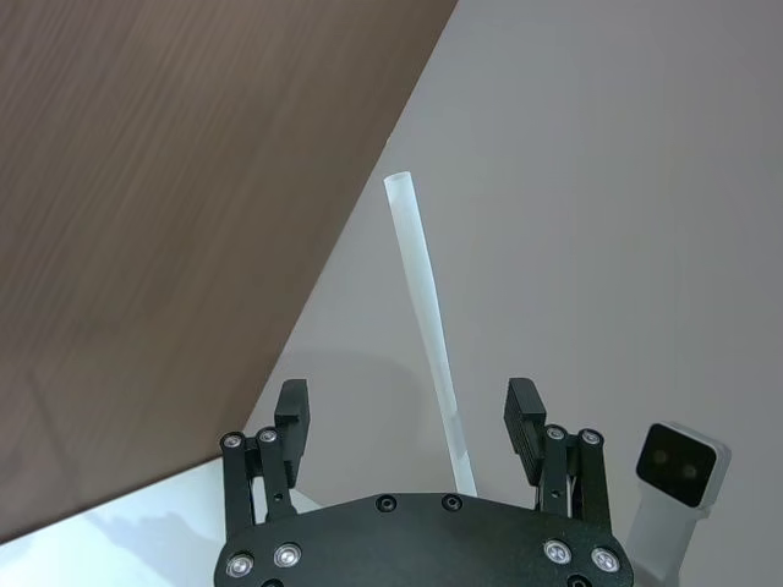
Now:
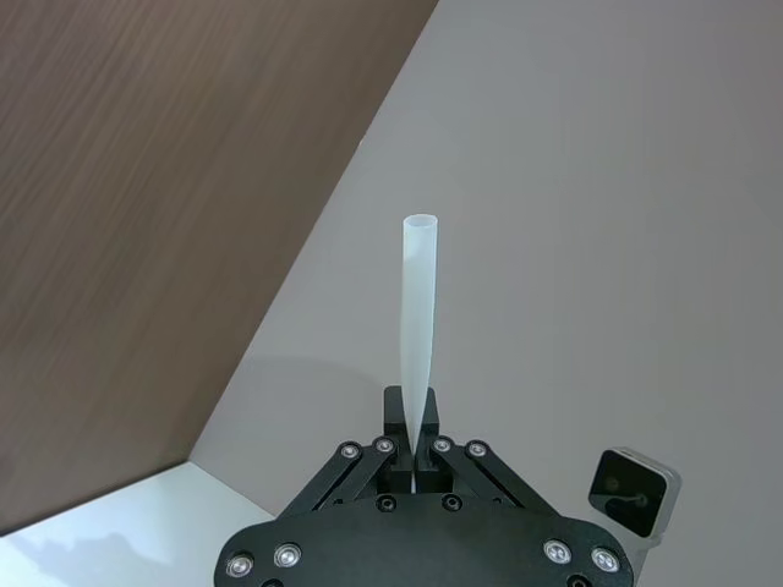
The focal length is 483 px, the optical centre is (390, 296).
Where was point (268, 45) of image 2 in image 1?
[296, 53]
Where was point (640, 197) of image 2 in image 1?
[668, 180]
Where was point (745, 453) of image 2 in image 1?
out of view
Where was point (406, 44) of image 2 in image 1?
[428, 42]
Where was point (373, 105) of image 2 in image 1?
[398, 103]
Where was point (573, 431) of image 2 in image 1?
[606, 414]
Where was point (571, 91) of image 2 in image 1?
[594, 77]
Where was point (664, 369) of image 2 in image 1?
[698, 351]
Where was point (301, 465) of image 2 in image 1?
[341, 453]
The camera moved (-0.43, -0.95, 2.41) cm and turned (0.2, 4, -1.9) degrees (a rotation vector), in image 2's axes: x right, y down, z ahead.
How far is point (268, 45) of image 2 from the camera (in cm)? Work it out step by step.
Same point in image 1: (296, 53)
Lens distortion: small
Corrected for the turn = (296, 53) rotated by (-0.2, -4, 1.9) degrees = (269, 48)
Disparity in y = 48 - 45 = 3 px, too small to triangulate
Estimated depth ~ 45.9 cm
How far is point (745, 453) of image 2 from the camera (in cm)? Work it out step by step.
Same point in image 1: out of view, so can't triangulate
Estimated depth ~ 62.1 cm
